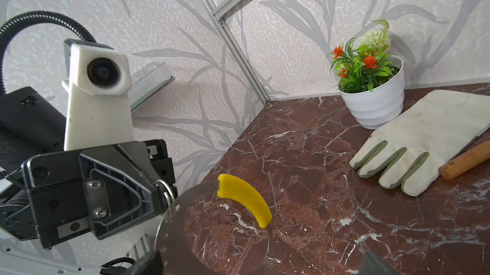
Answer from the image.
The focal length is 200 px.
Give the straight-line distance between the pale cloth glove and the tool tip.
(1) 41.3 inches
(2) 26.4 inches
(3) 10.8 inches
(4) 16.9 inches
4
